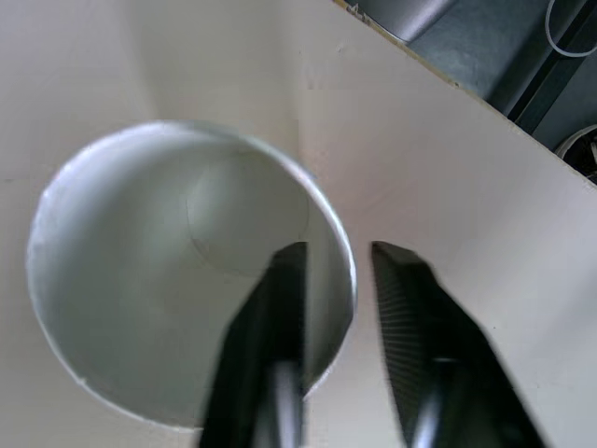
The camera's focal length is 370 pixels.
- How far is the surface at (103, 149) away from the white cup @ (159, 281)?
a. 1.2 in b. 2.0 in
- b. 2.0 in
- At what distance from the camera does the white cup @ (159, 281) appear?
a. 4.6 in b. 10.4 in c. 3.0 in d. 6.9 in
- a. 4.6 in
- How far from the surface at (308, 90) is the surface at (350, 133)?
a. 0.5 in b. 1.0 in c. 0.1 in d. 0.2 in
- b. 1.0 in
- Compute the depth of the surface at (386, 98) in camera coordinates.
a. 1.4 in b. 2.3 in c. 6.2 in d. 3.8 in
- c. 6.2 in
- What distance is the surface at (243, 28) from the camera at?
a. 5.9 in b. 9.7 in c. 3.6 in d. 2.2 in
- a. 5.9 in
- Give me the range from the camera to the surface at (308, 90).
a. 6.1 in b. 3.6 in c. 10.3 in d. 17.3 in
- a. 6.1 in
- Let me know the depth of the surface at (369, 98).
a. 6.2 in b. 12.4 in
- a. 6.2 in
